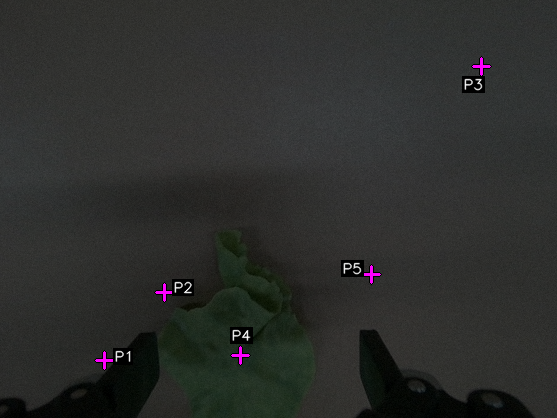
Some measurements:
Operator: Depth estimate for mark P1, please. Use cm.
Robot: 23.4 centimetres.
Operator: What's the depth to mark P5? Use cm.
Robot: 22.6 centimetres.
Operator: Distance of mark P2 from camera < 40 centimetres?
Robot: Yep.
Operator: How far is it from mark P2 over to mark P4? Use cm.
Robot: 6.5 centimetres.
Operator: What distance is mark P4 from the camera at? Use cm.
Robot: 22.6 centimetres.
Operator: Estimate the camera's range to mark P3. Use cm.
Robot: 20.7 centimetres.
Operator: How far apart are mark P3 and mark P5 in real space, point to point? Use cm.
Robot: 14.6 centimetres.
